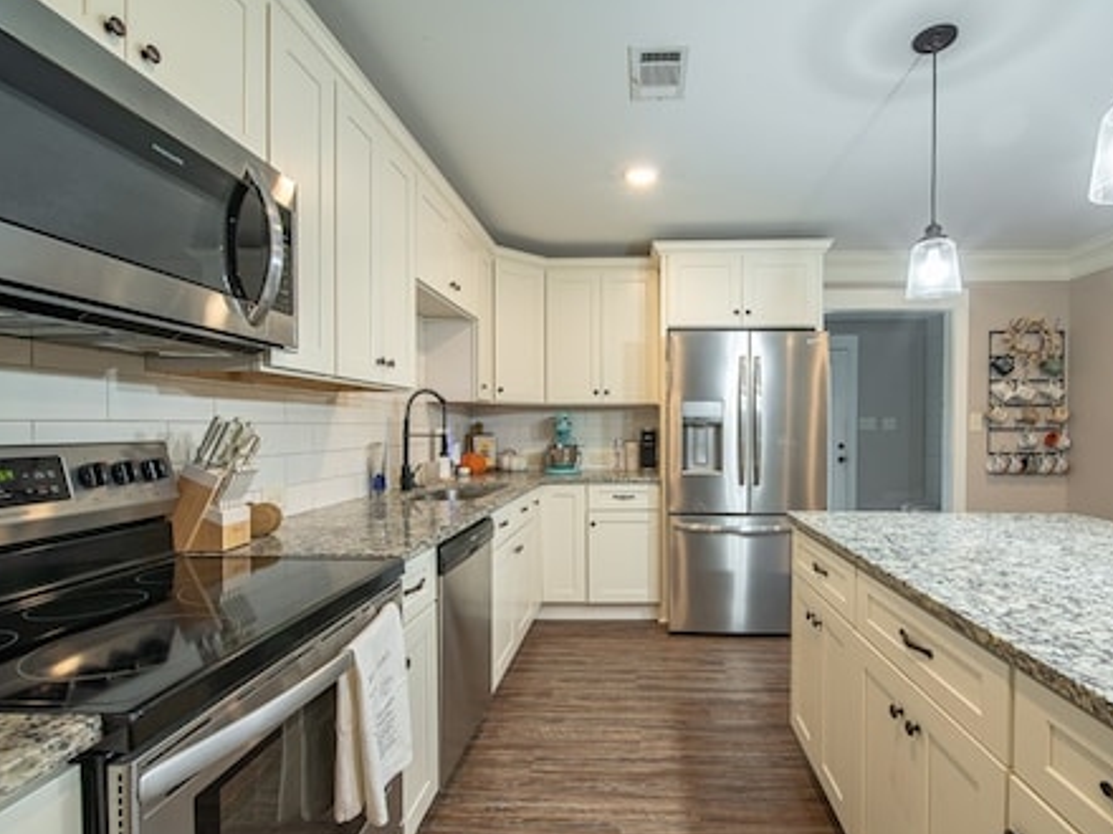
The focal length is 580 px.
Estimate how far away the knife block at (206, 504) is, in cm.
143.6
